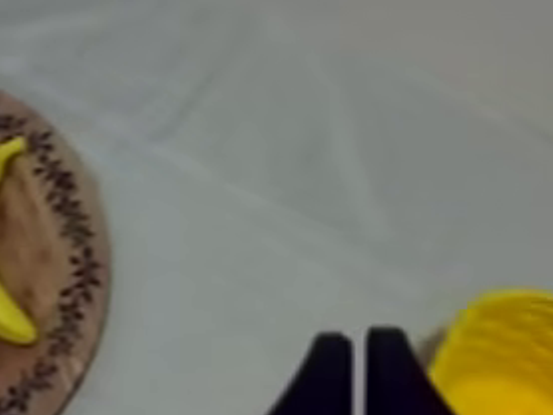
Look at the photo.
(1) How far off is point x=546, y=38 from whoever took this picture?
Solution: 545 mm
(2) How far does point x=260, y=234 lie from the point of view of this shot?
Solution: 521 mm
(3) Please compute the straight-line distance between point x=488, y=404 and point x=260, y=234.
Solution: 187 mm
